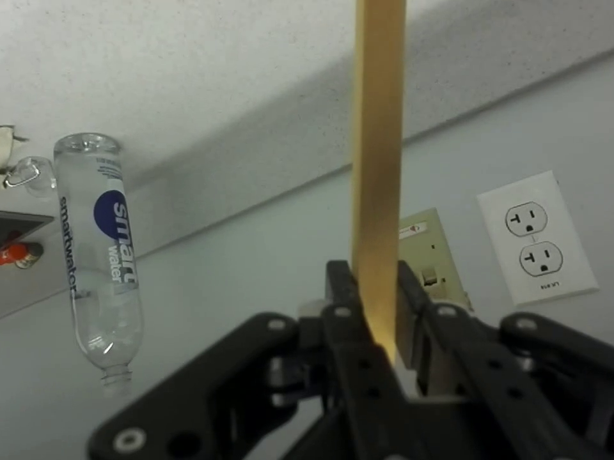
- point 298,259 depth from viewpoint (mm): 586
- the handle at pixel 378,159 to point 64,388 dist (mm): 878
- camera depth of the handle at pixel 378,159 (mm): 141
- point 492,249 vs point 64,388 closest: point 492,249
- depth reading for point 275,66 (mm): 511
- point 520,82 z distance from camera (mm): 466
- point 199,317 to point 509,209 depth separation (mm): 188
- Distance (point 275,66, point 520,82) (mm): 247
